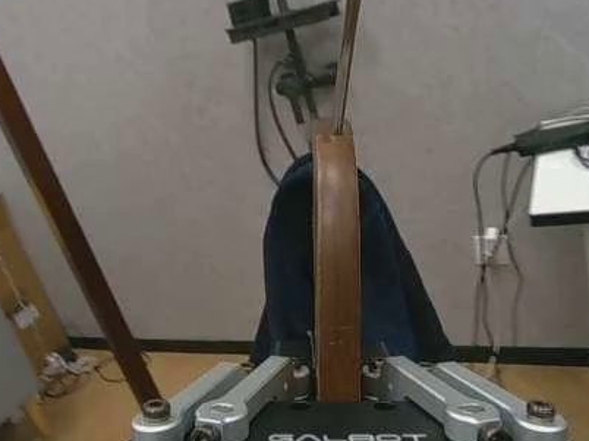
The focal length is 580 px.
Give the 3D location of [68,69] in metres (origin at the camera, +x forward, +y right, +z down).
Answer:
(1.893, -0.747, -0.499)

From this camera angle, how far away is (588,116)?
4.180 feet

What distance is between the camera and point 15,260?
238.4 centimetres

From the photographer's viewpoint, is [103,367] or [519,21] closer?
[519,21]

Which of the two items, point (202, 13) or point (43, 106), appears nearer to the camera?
point (202, 13)

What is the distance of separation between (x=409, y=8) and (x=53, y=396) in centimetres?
197.1

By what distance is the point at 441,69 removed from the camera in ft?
4.664

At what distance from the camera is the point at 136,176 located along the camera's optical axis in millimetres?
1990

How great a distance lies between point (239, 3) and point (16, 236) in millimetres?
1544

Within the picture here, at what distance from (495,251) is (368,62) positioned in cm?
61.5

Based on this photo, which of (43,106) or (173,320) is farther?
(173,320)

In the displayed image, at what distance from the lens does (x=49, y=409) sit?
2.216m

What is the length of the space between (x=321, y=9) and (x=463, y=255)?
78.2 cm

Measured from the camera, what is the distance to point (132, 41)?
1743mm

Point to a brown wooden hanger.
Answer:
(336, 260)

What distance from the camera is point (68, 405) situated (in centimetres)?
221.1

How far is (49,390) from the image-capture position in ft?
7.730

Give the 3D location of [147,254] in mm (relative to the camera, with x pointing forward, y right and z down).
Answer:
(2143, -548, 126)
